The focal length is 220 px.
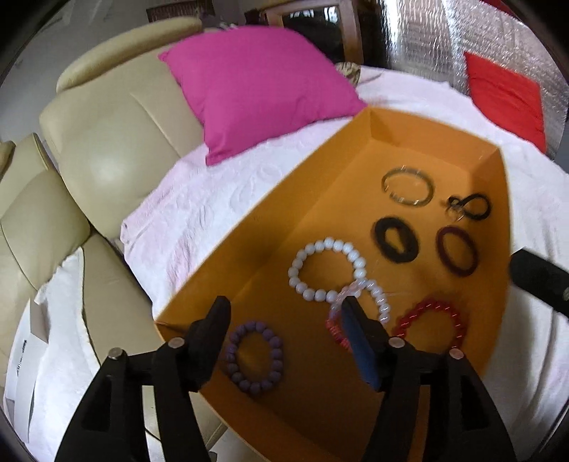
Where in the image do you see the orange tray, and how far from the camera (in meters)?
(320,199), 0.236 meters

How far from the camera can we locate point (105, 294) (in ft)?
0.81

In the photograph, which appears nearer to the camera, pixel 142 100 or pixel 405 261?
pixel 405 261

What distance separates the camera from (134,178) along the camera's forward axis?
33.6cm

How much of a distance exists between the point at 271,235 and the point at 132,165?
0.34 metres

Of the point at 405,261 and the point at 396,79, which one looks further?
the point at 396,79

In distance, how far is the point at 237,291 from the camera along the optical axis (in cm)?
18.8

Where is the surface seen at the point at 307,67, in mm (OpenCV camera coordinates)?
(49, -372, 346)

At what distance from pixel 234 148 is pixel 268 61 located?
7.99 inches

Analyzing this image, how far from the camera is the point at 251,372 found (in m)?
0.15

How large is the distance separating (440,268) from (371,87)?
1.817ft

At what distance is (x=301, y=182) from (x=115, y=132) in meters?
0.41

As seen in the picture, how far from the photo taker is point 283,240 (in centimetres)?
21.3

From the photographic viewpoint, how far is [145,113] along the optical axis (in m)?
0.33

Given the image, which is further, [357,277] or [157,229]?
[157,229]

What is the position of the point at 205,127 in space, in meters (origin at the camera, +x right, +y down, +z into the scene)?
(-0.143, -0.213, 0.340)

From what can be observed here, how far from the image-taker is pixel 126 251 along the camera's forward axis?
12.85 inches

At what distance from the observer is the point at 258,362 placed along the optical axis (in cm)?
15.1
